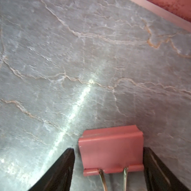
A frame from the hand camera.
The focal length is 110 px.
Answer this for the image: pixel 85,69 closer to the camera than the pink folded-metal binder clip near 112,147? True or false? false
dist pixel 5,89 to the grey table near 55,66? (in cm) 5.7 cm
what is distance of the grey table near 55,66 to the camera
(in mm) 119 mm
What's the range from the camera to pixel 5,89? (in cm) 12.3 cm
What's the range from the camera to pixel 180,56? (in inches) 4.0 in
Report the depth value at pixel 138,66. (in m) 0.107 m
